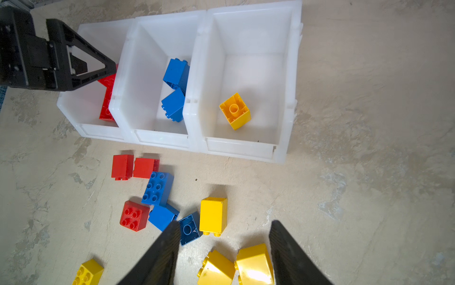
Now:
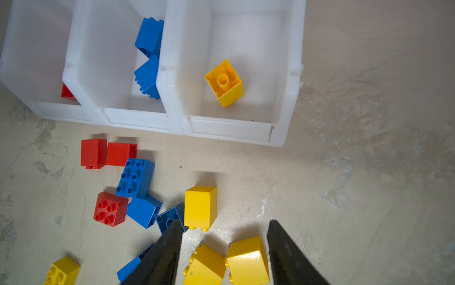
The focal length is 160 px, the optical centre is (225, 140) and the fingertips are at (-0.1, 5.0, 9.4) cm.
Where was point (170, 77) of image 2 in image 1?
[194, 108]
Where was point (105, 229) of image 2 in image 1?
[128, 234]
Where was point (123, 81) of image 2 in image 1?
[150, 107]
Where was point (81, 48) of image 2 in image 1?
[125, 84]
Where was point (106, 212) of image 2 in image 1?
[131, 218]
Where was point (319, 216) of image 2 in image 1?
[318, 226]
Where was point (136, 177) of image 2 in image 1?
[159, 188]
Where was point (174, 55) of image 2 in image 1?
[197, 91]
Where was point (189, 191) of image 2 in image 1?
[204, 200]
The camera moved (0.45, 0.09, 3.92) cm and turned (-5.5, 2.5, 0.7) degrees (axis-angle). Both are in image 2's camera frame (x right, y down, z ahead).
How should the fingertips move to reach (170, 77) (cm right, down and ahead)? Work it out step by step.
Same point in image 1: (194, 108)
Lens distortion: small
With the camera's turn undone = (194, 108) rotated by (5.5, -2.5, -0.7) degrees = (185, 92)
Parallax in x = 185 - 170 = 15 px
Pixels from centre = 185 - 225 = -40 px
Depth = (focal length × move right - pixels from centre × move ahead) / parallax = (160 × 0.45 - (-40) × 3.92) / 15 = (72 - (-156.8)) / 15 = 228.8 / 15 = 15.3 cm
Right of the camera ≈ -5.2 cm
Down from the camera ≈ -5.6 cm
From the fingertips = (right, down, depth) - fingertips = (-5.2, -5.6, 15.3) - (-0.1, 5.0, 9.4) = (-5.1, -10.6, 5.9) cm
Between the fingers? no
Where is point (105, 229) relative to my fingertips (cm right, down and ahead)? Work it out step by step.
Same point in image 1: (128, 234)
Lens distortion: small
With the camera's turn undone = (128, 234) rotated by (5.5, -2.5, -0.7) degrees = (124, 218)
Parallax in x = 124 - 105 = 19 px
Pixels from centre = 124 - 225 = -101 px
Depth = (focal length × move right - pixels from centre × move ahead) / parallax = (160 × 0.45 - (-101) × 3.92) / 19 = (72 - (-395.92)) / 19 = 467.92 / 19 = 24.6 cm
Right of the camera ≈ -18.4 cm
Down from the camera ≈ 12.8 cm
From the fingertips = (right, down, depth) - fingertips = (-18.4, 12.8, 24.6) - (-0.1, 5.0, 9.4) = (-18.3, 7.8, 15.2) cm
Between the fingers? no
